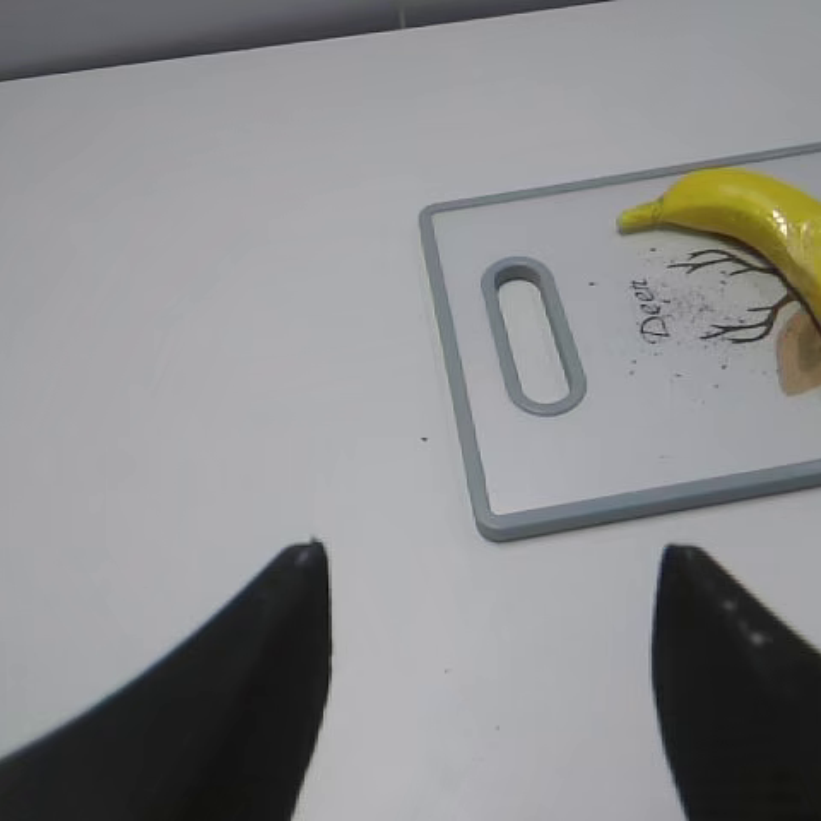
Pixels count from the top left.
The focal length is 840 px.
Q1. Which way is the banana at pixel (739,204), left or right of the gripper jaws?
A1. Right

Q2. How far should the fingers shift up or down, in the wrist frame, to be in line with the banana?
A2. Up: 0.5 centimeters

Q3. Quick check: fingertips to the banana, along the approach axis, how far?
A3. 35.7 centimeters

